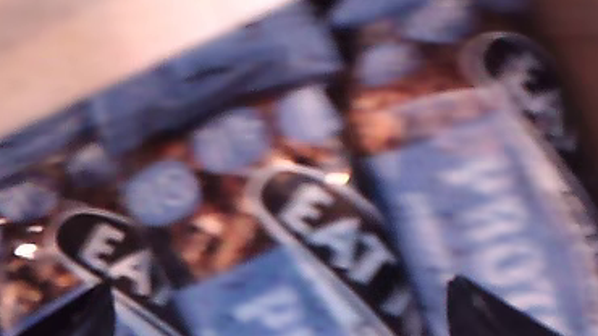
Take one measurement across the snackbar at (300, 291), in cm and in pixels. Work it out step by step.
Real size ≈ 4.0 cm
Edge pixels: (190, 329), (395, 259)
Size in the image = √((395 - 190)² + (329 - 259)²) = 217 px
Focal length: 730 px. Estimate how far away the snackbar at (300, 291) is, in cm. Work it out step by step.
Depth = focal length · real size / size in the image = 730 · 4.0 / 217 = 13.5 cm
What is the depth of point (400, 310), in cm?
13.5
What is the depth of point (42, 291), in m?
0.144
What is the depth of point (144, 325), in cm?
14.7
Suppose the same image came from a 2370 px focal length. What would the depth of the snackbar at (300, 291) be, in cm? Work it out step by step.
Depth = focal length · real size / size in the image = 2370 · 4.0 / 217 = 43.7 cm
